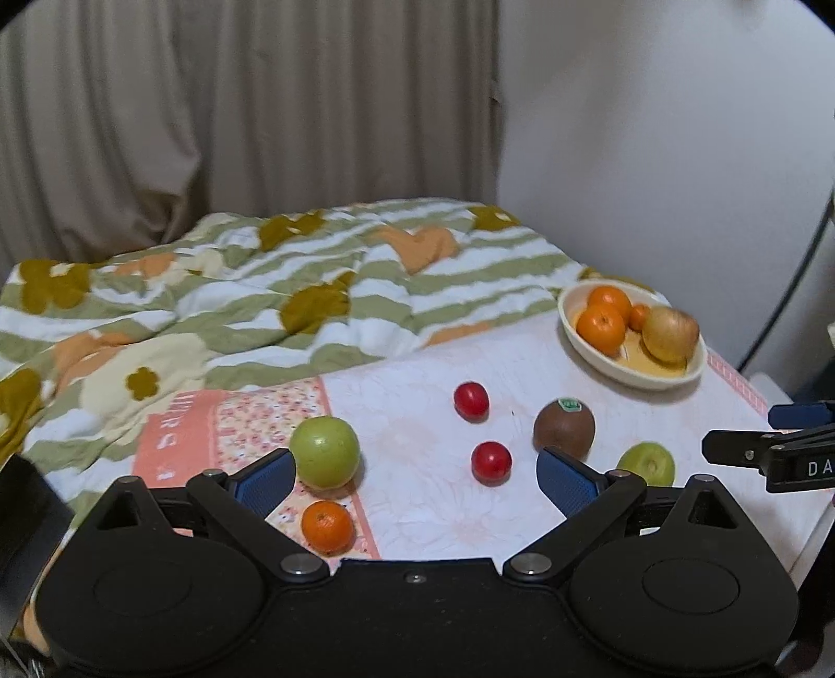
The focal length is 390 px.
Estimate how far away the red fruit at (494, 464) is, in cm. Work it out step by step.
Actual span ≈ 3.3 cm
Opposite edges: (470, 464), (512, 464)
Apparent span = 512 − 470 = 42 px
Depth = focal length × actual span ÷ apparent span = 390 × 3.3 ÷ 42 = 30.6 cm
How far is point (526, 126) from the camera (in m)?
1.152
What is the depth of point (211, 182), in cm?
109.7
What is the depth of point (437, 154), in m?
1.412
